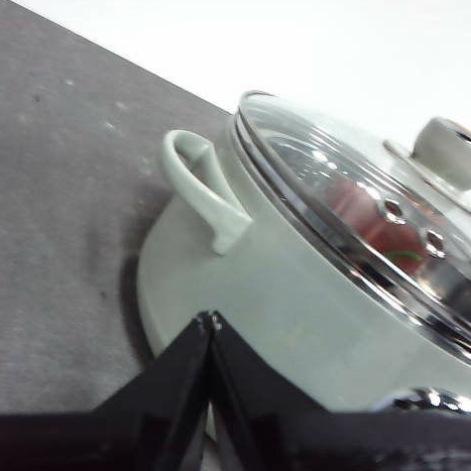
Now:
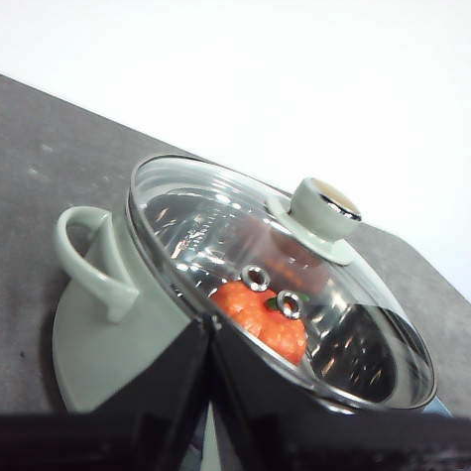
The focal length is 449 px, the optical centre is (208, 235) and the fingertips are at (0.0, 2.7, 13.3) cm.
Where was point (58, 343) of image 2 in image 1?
[147, 280]
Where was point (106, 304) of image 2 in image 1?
[214, 230]
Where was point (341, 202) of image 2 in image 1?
out of view
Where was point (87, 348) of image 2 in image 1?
[184, 283]
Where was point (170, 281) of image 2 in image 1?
[291, 206]
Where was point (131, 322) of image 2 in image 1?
[240, 254]
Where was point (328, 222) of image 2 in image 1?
[464, 164]
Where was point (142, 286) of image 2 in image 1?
[254, 212]
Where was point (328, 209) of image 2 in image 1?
[466, 147]
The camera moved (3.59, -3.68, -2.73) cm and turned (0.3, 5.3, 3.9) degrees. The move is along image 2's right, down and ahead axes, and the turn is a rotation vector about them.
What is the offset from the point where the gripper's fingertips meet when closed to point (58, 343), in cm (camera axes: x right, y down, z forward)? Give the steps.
Match in image 1: (147, 280)
Lens distortion: small
With the camera's turn undone = (147, 280) rotated by (-0.3, -5.3, -3.9) degrees = (107, 289)
Shift in y = 289 - 343 = -54 px
Pixels from centre = 289 - 235 = 54 px
Depth = (focal length · move down - pixels from centre · move ahead) / shift = (449 · (-3.68) - 54 · (-2.73)) / (-54) = (-1652.32 - (-147.42)) / (-54) = -1504.9 / (-54) = 27.9 cm
Right of the camera = (x - centre x) · depth / focal length = (58 - 208) · 27.9 / 449 = -9.3 cm
Down from the camera = (y - centre y) · depth / focal length = (343 - 235) · 27.9 / 449 = 6.7 cm
From the fingertips = (right, down, depth) - fingertips = (-9.3, 6.7, 27.9) - (0.0, 2.7, 13.3) = (-9.3, 4.0, 14.6) cm
Between the fingers? no
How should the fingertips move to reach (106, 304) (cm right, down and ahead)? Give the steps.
Match in image 1: (214, 230)
Lens distortion: small
With the camera's turn undone = (214, 230) rotated by (-0.3, -5.3, -3.9) degrees = (172, 233)
Shift in y = 233 - 304 = -71 px
Pixels from centre = 233 - 235 = -2 px
Depth = (focal length · move down - pixels from centre · move ahead) / shift = (449 · (-3.68) - (-2) · (-2.73)) / (-71) = (-1652.32 - 5.46) / (-71) = -1657.78 / (-71) = 23.3 cm
Right of the camera = (x - centre x) · depth / focal length = (106 - 208) · 23.3 / 449 = -5.3 cm
Down from the camera = (y - centre y) · depth / focal length = (304 - 235) · 23.3 / 449 = 3.6 cm
From the fingertips = (right, down, depth) - fingertips = (-5.3, 3.6, 23.3) - (0.0, 2.7, 13.3) = (-5.3, 0.9, 10.0) cm
Between the fingers? no
